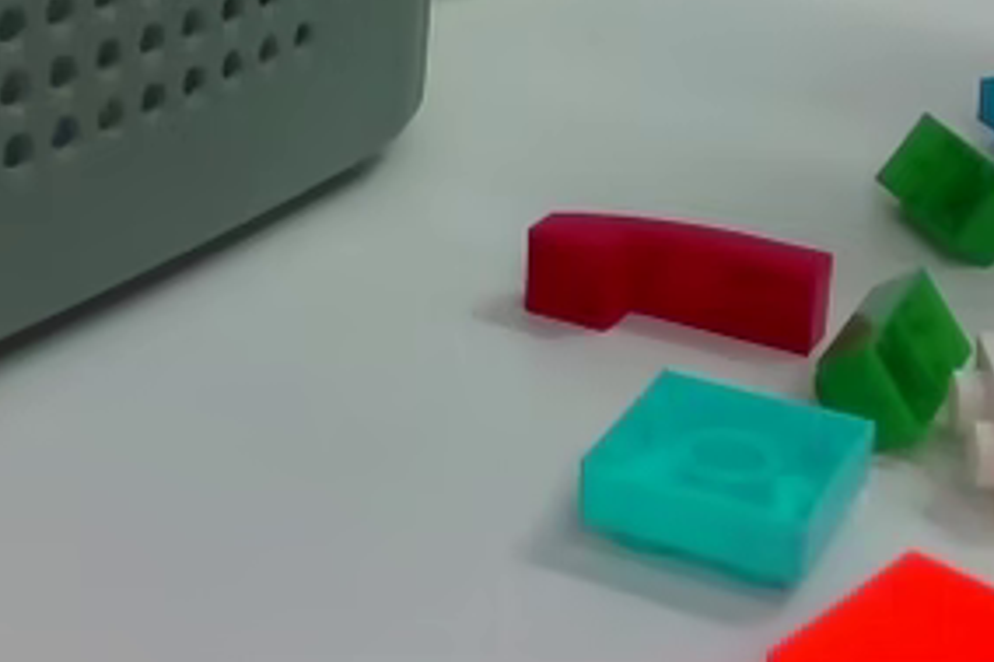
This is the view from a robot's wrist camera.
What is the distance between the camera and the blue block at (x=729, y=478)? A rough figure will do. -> about 12in
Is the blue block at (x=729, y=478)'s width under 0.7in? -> no
